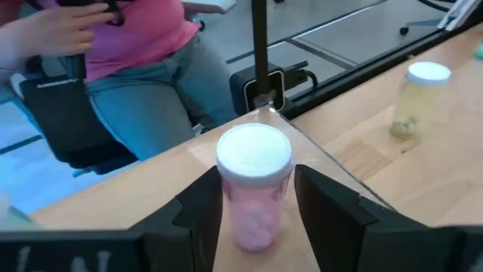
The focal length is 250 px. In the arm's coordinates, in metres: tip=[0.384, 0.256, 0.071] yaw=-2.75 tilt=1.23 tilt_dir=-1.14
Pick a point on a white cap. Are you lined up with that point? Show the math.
White cap: at (254, 155)
Where the gripper would land, going straight down: (263, 176)
Error right in the image ≈ -0.003 m
Error up in the image ≈ -0.007 m (measured parallel to the ground, though from here the point appears above the landing spot)
Image right, in the arm's axes = (cos(yaw), sin(yaw)) = (cos(-2.75), sin(-2.75)) = (-0.924, -0.382)
Image up, in the arm's axes = (-sin(yaw), cos(yaw)) = (0.382, -0.924)
Move = error right · image right + error up · image up = -0.003 · (-0.924, -0.382) + (-0.007) · (0.382, -0.924) = (0.000, 0.008) m
New position = tip + move = (0.384, 0.256) + (0.000, 0.008) = (0.384, 0.264) m
Length of the move = √(0.000² + 0.008²) = 0.008 m
Lined up (within 0.02 m)? 0.008 < 0.02, so yes
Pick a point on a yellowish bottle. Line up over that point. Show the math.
Yellowish bottle: at (415, 98)
Where the gripper would land, going straight down: (263, 176)
Error right in the image ≈ 0.125 m
Error up in the image ≈ 0.092 m
Image right, in the arm's axes = (cos(yaw), sin(yaw)) = (cos(-2.75), sin(-2.75)) = (-0.924, -0.382)
Image up, in the arm's axes = (-sin(yaw), cos(yaw)) = (0.382, -0.924)
Move = error right · image right + error up · image up = 0.125 · (-0.924, -0.382) + 0.092 · (0.382, -0.924) = (-0.080, -0.133) m
New position = tip + move = (0.384, 0.256) + (-0.080, -0.133) = (0.304, 0.123) m
Length of the move = √((-0.080)² + (-0.133)²) = 0.155 m
Lined up before moving (within 0.02 m)? 0.155 ≥ 0.02, so no
